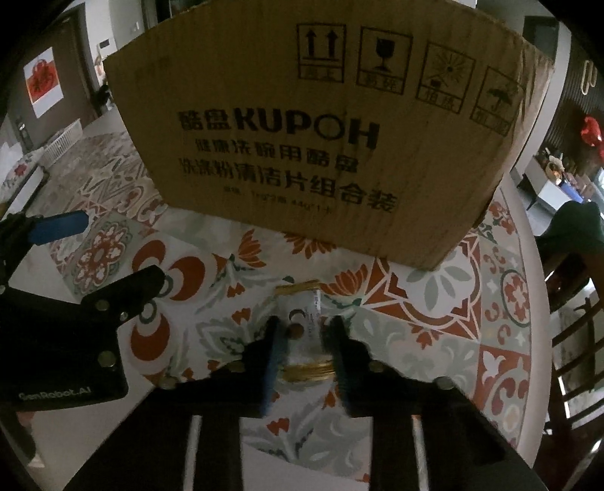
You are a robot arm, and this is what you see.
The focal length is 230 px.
closer one (pixel x=184, y=227, pixel x=286, y=437): Pixel x=286, y=437
closer one (pixel x=147, y=249, pixel x=384, y=198): Pixel x=384, y=198
closer one (pixel x=204, y=330, pixel x=413, y=386): Pixel x=413, y=386
pixel x=413, y=386 / pixel x=296, y=269 distance: 102 millimetres
depth reading for pixel x=296, y=269: 150 millimetres
pixel x=286, y=437 / pixel x=384, y=198 distance: 132 millimetres
